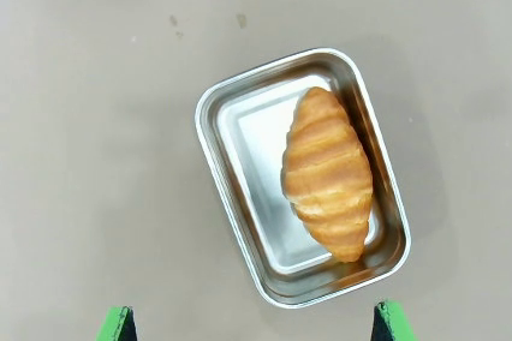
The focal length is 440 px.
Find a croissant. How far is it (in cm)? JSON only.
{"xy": [327, 171], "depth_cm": 32.8}
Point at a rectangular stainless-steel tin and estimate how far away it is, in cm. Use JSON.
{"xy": [244, 117], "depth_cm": 36.4}
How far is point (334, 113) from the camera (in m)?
0.332
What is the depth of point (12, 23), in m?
0.357
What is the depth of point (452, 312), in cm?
38.8
